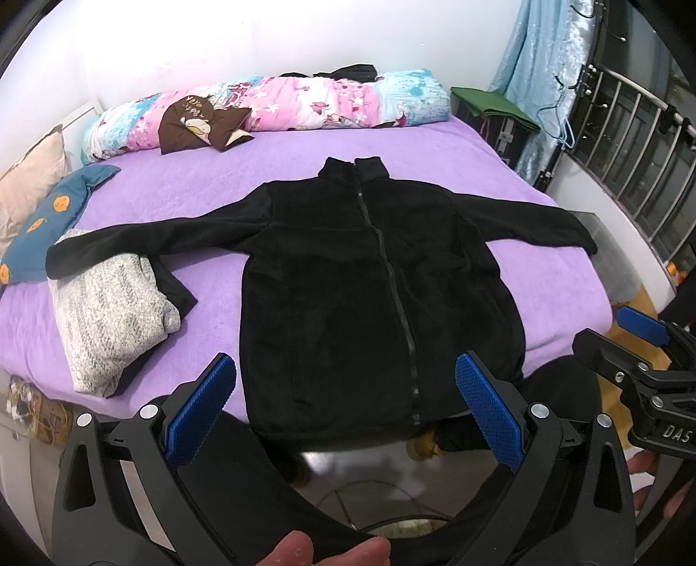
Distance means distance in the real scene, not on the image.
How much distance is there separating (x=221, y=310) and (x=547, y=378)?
615mm

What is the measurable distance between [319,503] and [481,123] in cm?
158.3

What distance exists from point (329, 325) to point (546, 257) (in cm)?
55.6

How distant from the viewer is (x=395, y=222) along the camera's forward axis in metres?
0.607

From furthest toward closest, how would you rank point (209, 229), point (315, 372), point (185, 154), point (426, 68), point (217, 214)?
point (426, 68)
point (185, 154)
point (217, 214)
point (209, 229)
point (315, 372)

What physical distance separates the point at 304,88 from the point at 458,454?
60.93 inches

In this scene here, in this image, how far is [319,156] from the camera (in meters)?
0.829

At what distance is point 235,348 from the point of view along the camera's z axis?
42.7 centimetres

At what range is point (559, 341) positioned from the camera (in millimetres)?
433

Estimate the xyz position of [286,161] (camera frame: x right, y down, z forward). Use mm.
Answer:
(-188, -404, 805)

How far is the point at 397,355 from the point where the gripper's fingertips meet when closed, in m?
0.324

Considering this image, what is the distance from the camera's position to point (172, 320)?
396mm

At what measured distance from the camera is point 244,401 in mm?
392

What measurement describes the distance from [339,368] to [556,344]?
1.501 ft

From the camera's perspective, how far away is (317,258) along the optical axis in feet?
1.746

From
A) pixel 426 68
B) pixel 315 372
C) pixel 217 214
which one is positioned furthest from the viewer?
pixel 426 68

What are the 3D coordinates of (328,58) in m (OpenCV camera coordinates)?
(-0.081, -1.189, 1.045)

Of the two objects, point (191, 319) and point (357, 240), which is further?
point (357, 240)

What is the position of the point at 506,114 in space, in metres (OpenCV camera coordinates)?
(0.738, -0.773, 0.875)

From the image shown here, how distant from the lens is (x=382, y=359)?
42.9 cm

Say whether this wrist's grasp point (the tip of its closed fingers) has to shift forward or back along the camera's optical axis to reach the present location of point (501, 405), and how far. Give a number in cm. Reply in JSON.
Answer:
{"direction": "back", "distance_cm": 6.0}

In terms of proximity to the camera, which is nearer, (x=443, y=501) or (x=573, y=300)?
(x=573, y=300)

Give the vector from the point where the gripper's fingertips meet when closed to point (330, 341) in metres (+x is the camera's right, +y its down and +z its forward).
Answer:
(-0.022, 0.058, 0.312)

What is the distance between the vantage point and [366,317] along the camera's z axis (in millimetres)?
468

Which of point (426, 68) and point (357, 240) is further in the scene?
point (426, 68)

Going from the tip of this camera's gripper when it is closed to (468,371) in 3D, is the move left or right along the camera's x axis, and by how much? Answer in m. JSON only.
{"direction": "right", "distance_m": 0.051}

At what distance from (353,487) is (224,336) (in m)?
0.594
